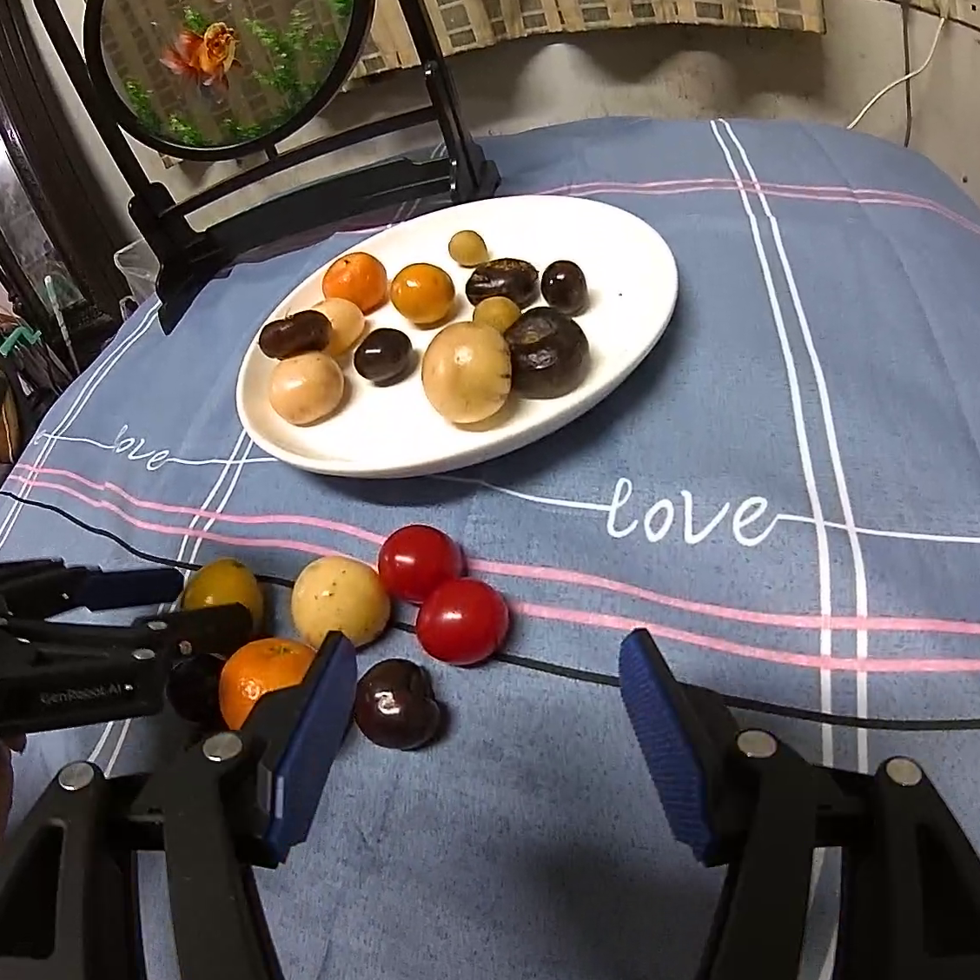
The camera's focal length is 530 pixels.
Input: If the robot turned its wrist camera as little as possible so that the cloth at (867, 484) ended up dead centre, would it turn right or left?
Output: right
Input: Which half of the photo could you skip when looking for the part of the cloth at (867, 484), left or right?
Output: left
